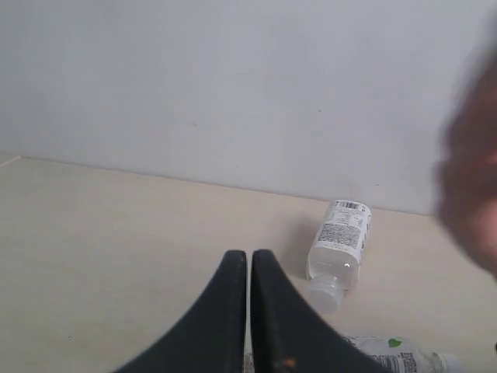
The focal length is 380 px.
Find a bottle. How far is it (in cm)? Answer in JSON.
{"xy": [335, 254], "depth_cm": 46.7}
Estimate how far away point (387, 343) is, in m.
0.354
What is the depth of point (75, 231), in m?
0.655
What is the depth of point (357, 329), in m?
0.438
